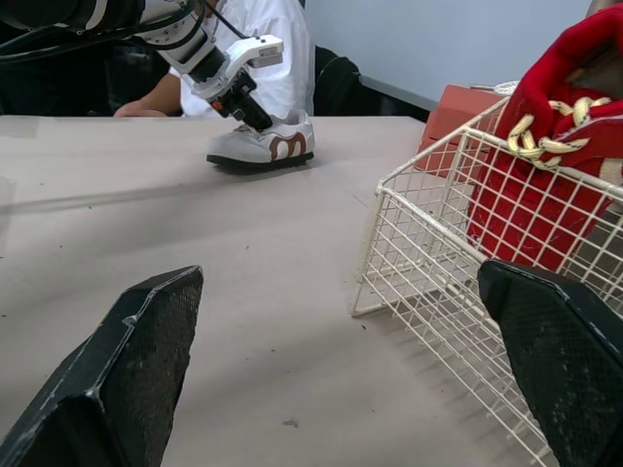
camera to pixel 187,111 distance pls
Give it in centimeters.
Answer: Around 93.0 cm.
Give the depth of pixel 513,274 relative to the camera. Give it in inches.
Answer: Around 3.4 in.
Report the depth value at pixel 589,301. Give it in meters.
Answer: Around 0.070 m.
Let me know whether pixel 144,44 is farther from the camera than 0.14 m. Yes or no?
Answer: Yes.
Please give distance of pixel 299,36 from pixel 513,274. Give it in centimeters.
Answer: Around 85.3 cm.
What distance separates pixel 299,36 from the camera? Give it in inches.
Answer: Around 32.0 in.
